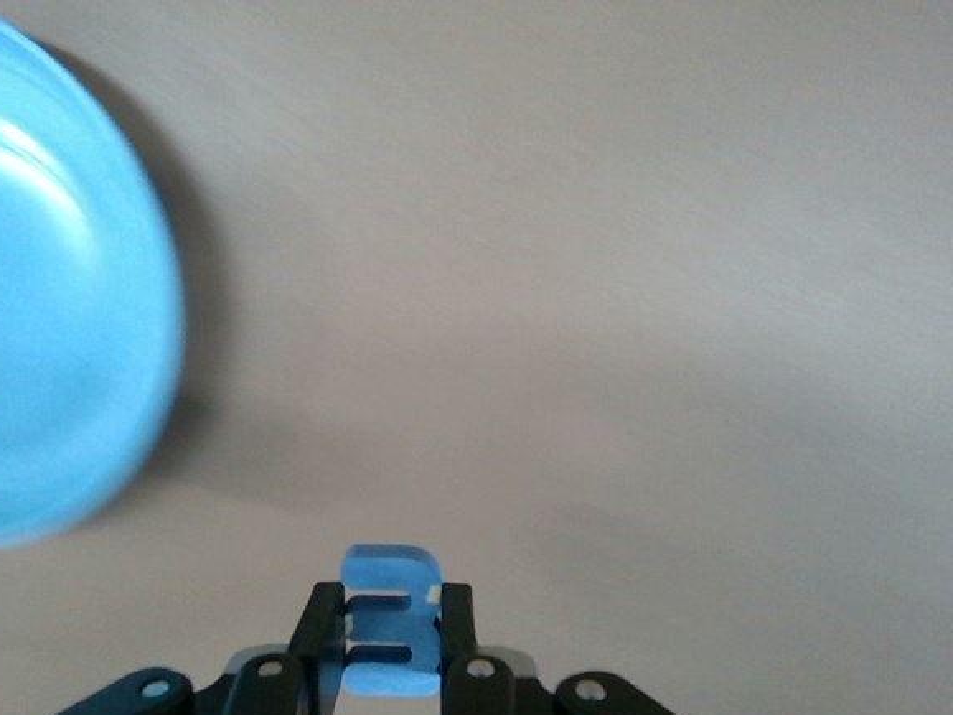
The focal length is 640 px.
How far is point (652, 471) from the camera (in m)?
0.262
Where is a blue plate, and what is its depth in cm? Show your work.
Pixel: (42, 305)
Opposite edges: (40, 50), (40, 536)
Span in the image = 536 - 50 = 486 px
Actual span: about 17.6 cm
Depth = focal length * actual span / span in the image = 640 * 17.6 / 486 = 23.2 cm
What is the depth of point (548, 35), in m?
0.225
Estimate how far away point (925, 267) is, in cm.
23.8
